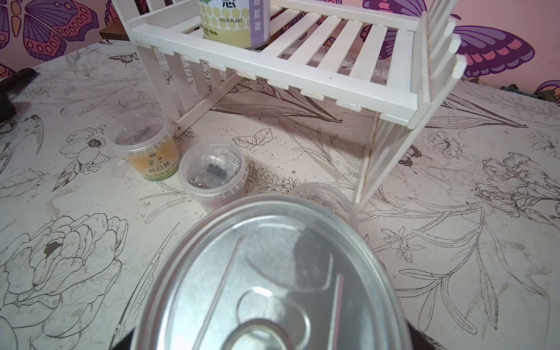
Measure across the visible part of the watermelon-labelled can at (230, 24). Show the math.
Physical span ≈ 6.7 cm
Edges: (201, 24), (268, 24)
Span in pixels = 268 - 201 = 67 px
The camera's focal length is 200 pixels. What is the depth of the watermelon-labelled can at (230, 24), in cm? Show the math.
Depth = focal length × physical span / span in pixels = 200 × 6.7 / 67 = 20.0 cm
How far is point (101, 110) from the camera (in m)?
0.352
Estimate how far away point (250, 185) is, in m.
0.266
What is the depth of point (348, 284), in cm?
7.3
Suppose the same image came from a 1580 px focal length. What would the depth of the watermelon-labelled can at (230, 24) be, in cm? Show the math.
Depth = focal length × physical span / span in pixels = 1580 × 6.7 / 67 = 158.0 cm
